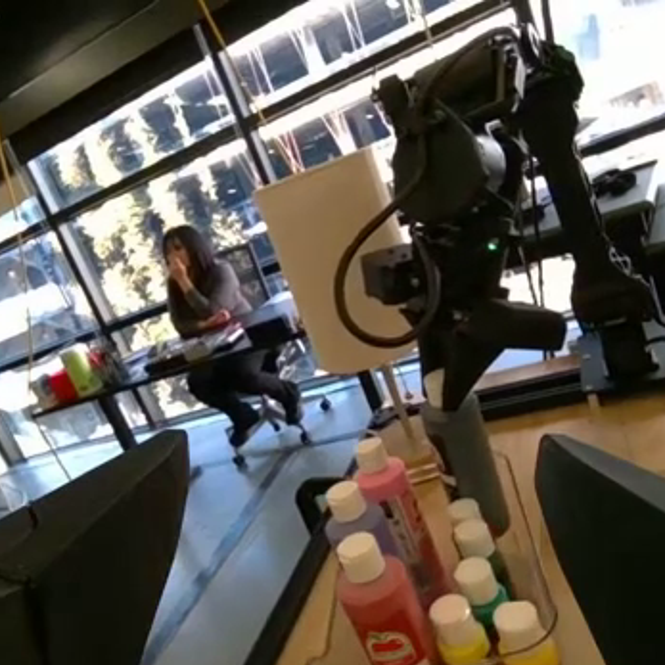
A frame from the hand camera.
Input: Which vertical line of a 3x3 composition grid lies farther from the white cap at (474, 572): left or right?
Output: left
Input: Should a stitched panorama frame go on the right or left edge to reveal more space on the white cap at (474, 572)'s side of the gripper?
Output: right
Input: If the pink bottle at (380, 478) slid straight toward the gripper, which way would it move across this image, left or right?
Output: left
